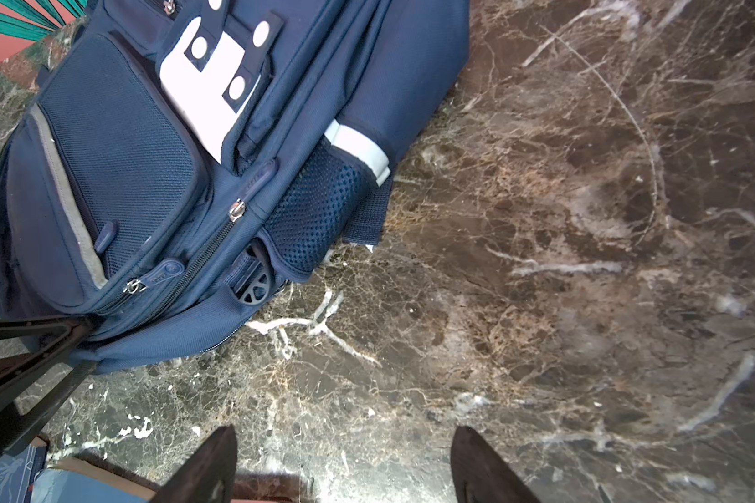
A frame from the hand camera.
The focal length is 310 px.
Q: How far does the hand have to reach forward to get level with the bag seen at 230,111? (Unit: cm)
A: ~16.2 centimeters
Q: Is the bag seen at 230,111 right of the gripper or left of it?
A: left
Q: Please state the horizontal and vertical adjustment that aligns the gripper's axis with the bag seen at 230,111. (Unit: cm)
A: left 7.0 centimeters and up 8.3 centimeters
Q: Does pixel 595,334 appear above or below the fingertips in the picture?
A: above
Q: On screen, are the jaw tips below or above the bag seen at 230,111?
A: below
